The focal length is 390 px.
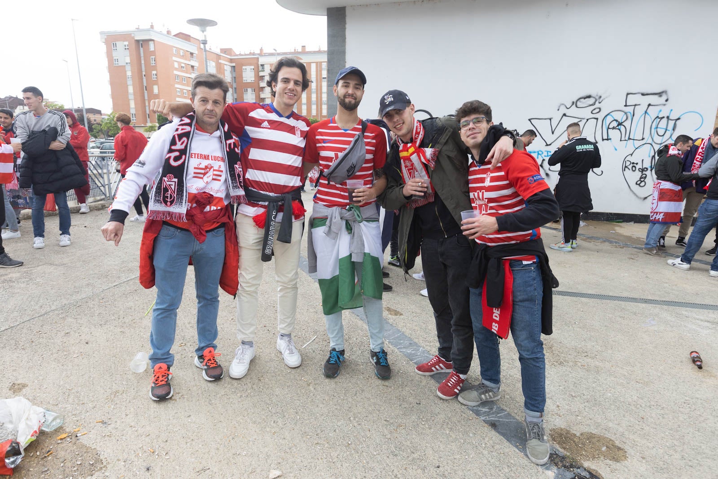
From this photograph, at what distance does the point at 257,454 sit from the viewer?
2.07 m

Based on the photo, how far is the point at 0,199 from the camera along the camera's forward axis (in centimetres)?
467

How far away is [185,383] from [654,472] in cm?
277

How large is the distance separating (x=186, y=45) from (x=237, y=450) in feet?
262

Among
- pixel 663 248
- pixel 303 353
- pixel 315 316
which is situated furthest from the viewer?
pixel 663 248

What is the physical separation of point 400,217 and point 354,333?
1235 millimetres

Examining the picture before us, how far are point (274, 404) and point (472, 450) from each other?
1.21m

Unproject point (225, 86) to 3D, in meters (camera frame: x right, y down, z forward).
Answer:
(-0.85, -0.98, 2.51)

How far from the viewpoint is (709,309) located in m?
4.11

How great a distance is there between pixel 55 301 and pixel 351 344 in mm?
2945

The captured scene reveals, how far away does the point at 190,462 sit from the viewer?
2002 mm

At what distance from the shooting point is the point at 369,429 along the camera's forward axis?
227 cm

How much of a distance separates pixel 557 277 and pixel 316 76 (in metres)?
73.9

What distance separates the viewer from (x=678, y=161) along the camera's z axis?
19.1 feet

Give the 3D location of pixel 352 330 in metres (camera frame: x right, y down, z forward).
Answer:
(-0.05, 0.81, 3.51)

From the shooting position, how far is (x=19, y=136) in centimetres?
549

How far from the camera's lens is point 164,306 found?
251 centimetres

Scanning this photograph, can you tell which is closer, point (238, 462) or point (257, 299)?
point (238, 462)

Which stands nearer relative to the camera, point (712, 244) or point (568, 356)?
point (568, 356)

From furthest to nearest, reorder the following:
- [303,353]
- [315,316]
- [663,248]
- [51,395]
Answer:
[663,248], [315,316], [303,353], [51,395]

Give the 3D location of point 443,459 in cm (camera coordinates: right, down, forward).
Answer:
(45, 116, 206)

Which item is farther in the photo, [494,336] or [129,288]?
[129,288]

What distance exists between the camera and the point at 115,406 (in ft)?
7.85
